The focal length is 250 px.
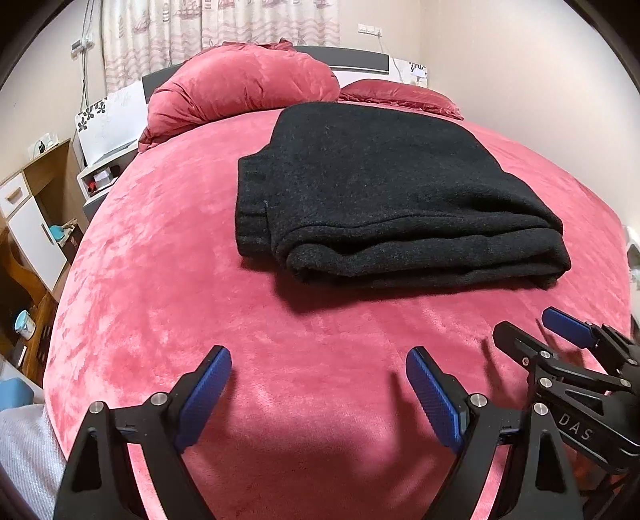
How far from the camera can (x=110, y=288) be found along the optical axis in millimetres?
194

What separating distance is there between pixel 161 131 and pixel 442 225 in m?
0.985

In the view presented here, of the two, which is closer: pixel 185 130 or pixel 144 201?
pixel 144 201

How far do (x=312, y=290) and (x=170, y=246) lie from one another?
0.548ft

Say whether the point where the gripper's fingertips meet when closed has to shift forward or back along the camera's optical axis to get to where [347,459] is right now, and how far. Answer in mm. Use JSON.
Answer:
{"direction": "back", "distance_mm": 27}

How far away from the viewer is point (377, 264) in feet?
0.471

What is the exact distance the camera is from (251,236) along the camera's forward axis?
17.3cm

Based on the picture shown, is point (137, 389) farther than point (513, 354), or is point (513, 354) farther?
point (137, 389)

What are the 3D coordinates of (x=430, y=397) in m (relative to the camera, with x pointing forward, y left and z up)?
(0.080, -0.044, -0.046)

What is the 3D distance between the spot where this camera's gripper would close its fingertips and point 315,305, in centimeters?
4.6

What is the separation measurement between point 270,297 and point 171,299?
3.53 inches

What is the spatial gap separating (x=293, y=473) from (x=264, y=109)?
1.115 m

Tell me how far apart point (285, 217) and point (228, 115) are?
0.941 m

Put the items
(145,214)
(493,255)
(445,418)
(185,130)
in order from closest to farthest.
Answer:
1. (445,418)
2. (493,255)
3. (145,214)
4. (185,130)

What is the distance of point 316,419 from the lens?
121mm

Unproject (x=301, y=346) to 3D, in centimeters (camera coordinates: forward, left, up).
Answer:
(15.3, 1.0, -4.4)

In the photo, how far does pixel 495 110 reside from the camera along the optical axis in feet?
4.213

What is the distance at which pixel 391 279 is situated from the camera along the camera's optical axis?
164mm

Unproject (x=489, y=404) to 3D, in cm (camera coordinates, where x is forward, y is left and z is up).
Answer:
(6.1, -6.0, -4.4)

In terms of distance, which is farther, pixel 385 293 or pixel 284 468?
pixel 385 293

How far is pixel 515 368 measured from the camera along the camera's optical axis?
0.124 meters

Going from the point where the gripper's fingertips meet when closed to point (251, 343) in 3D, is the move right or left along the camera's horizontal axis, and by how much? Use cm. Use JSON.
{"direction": "left", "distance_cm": 4.4}

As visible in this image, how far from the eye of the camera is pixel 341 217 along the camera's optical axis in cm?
14.1

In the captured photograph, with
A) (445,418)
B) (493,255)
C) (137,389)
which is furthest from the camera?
(493,255)

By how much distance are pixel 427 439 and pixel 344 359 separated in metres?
0.073

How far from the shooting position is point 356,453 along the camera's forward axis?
0.106 m

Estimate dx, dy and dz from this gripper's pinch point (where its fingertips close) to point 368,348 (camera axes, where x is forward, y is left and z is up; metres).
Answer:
(0.019, -0.033, -0.010)
